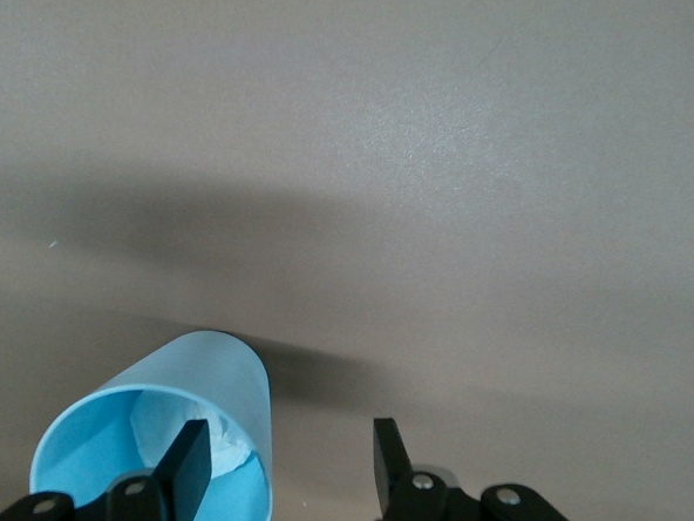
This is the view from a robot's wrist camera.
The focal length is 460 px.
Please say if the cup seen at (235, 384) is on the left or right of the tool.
left
